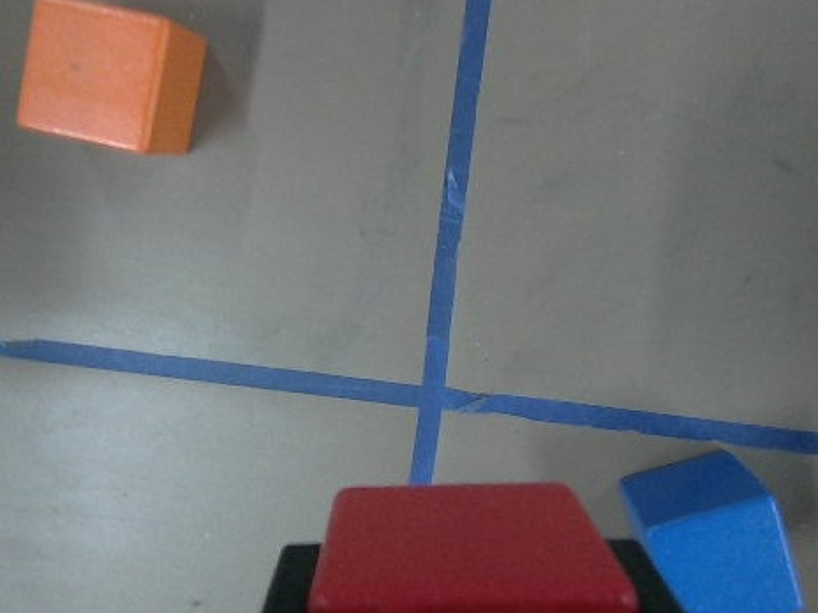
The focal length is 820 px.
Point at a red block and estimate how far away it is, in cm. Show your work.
Location: (462, 599)
Edge pixels: (311, 598), (635, 598)
Size in the image = 635 − 311 = 324 px
Actual size ≈ 5.0 cm
Distance from the camera = focal length × actual size ÷ size in the image = 820 × 5.0 ÷ 324 = 12.7 cm
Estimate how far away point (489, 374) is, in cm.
34.9
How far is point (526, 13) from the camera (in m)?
0.33
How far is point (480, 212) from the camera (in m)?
0.34
